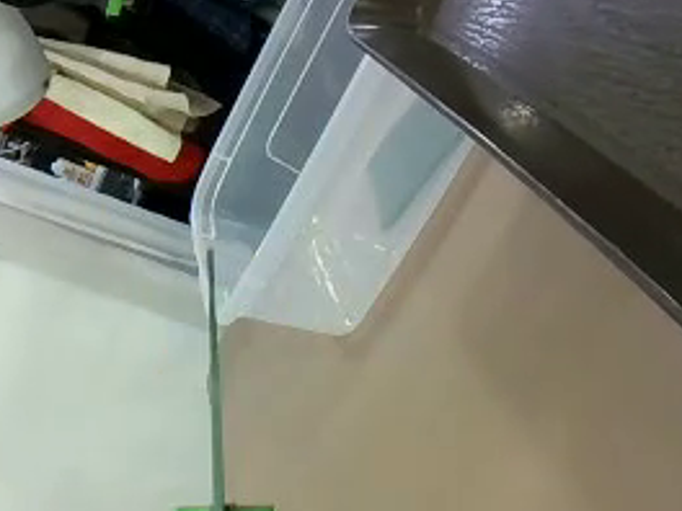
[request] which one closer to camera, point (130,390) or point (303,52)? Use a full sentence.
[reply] When point (130,390) and point (303,52) are compared by distance to the camera, the closer is point (303,52).
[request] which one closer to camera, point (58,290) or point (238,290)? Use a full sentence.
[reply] When point (58,290) and point (238,290) are compared by distance to the camera, the closer is point (238,290).
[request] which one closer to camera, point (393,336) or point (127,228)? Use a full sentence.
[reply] When point (393,336) and point (127,228) are compared by distance to the camera, the closer is point (393,336).
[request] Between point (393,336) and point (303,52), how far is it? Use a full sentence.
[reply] The actual distance between point (303,52) and point (393,336) is close to 0.228 meters.
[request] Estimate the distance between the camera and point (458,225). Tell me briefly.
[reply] The camera is separated from point (458,225) by 0.585 meters.
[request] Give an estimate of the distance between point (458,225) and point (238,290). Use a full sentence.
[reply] A straight line from point (458,225) to point (238,290) would be 0.145 meters long.
